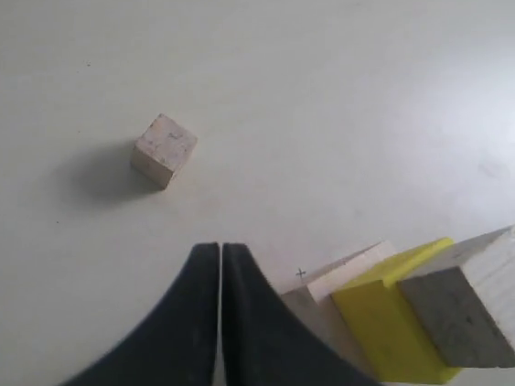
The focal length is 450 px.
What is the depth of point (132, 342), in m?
0.072
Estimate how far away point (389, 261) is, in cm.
30.6
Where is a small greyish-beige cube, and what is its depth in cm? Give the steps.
Position in the image: (164, 147)
Edge pixels: (143, 174), (180, 126)
Span in the image = √((180 - 143)² + (174 - 126)²) = 61 px
Physical span ≈ 5.1 cm
Depth = focal length × physical span / span in the image = 450 × 5.1 / 61 = 37.6 cm
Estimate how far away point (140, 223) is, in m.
0.368
